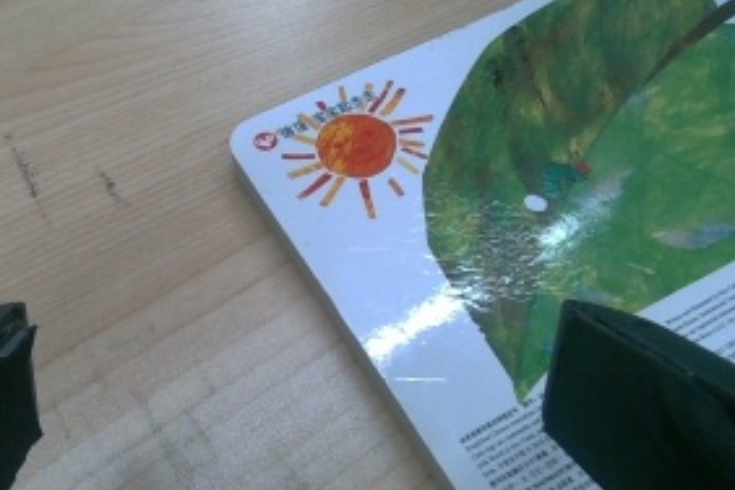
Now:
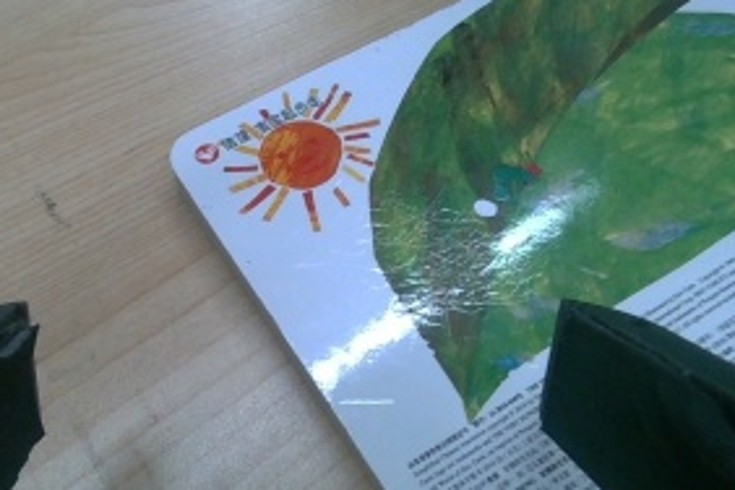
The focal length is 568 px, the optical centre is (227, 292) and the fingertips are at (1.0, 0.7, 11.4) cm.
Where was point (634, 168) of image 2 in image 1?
[681, 170]
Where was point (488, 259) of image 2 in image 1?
[538, 251]
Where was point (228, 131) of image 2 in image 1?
[285, 121]
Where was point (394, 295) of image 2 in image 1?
[447, 281]
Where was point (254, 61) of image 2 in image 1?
[308, 55]
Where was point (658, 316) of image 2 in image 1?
[703, 311]
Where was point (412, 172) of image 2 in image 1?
[464, 166]
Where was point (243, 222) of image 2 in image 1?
[301, 207]
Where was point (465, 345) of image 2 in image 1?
[515, 330]
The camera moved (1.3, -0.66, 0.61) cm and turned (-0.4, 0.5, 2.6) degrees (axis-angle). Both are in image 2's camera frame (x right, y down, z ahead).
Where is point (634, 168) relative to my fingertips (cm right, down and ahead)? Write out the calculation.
Match in image 1: (681, 170)
Lens distortion: small
With the camera's turn undone = (681, 170) rotated by (0.4, -0.5, -2.6) degrees = (668, 146)
Disparity in x = 668 − 634 = 34 px
Pixels from centre = 668 − 227 = 441 px
Depth = (focal length × move right − pixels from centre × move ahead) ÷ disparity = (568 × 1.3 − 441 × 0.61) ÷ 34 = (738.4 − 269.01) ÷ 34 = 469.39 ÷ 34 = 13.8 cm
Right of the camera = (x − centre x) × depth ÷ focal length = (634 − 227) × 13.8 ÷ 568 = 9.9 cm
Down from the camera = (y − centre y) × depth ÷ focal length = (168 − 292) × 13.8 ÷ 568 = -3.0 cm
Offset = (right, down, depth) − fingertips = (9.9, -3.0, 13.8) − (1.0, 0.7, 11.4) = (8.9, -3.7, 2.4) cm
Between the fingers? no
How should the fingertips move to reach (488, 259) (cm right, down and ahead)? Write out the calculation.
Match in image 1: (538, 251)
Lens distortion: small
With the camera's turn undone = (538, 251) rotated by (0.4, -0.5, -2.6) degrees = (530, 233)
Disparity in x = 530 − 488 = 42 px
Pixels from centre = 530 − 227 = 303 px
Depth = (focal length × move right − pixels from centre × move ahead) ÷ disparity = (568 × 1.3 − 303 × 0.61) ÷ 42 = (738.4 − 184.83) ÷ 42 = 553.57 ÷ 42 = 13.2 cm
Right of the camera = (x − centre x) × depth ÷ focal length = (488 − 227) × 13.2 ÷ 568 = 6.1 cm
Down from the camera = (y − centre y) × depth ÷ focal length = (259 − 292) × 13.2 ÷ 568 = -0.8 cm
Offset = (right, down, depth) − fingertips = (6.1, -0.8, 13.2) − (1.0, 0.7, 11.4) = (5.1, -1.5, 1.8) cm
Between the fingers? no
